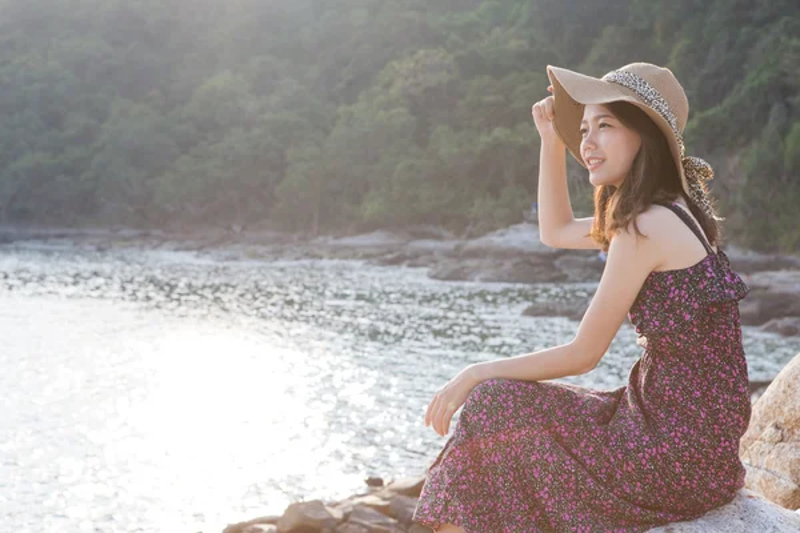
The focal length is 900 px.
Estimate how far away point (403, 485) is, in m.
6.75
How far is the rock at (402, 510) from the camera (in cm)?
628.9
